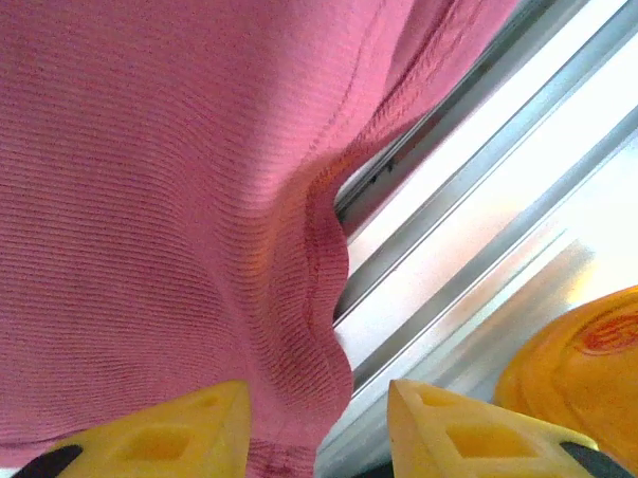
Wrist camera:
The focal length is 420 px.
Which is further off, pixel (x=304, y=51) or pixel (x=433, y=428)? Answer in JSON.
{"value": "pixel (x=304, y=51)"}
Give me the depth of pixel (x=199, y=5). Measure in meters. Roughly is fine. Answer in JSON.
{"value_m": 0.08}
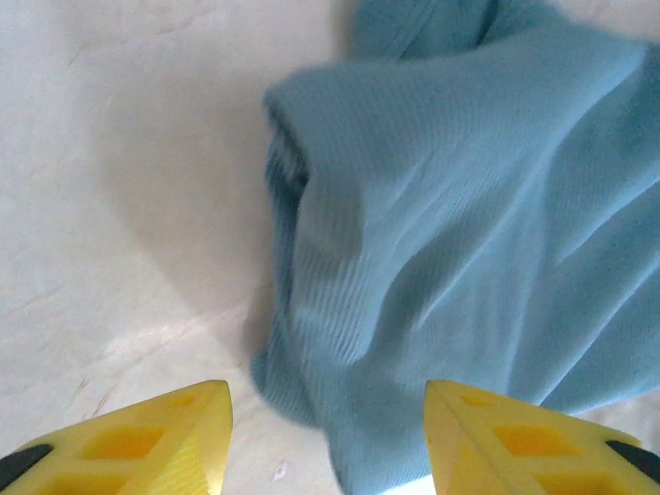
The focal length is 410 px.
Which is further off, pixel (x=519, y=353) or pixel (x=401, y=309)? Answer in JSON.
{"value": "pixel (x=519, y=353)"}
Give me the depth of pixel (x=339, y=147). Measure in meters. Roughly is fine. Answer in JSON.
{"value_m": 0.10}
